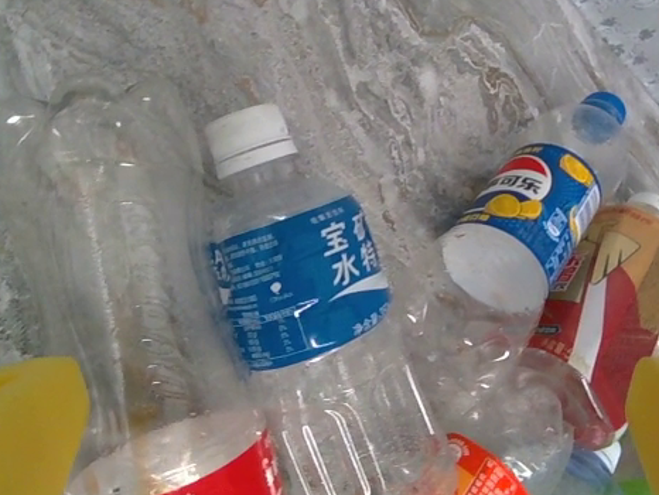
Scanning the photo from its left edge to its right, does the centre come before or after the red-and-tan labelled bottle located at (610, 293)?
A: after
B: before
B

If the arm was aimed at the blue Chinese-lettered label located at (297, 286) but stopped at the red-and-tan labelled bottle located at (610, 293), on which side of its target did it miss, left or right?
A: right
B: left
A

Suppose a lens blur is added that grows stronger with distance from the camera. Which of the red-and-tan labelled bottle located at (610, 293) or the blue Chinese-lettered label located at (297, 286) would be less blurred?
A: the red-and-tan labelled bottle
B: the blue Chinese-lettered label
B

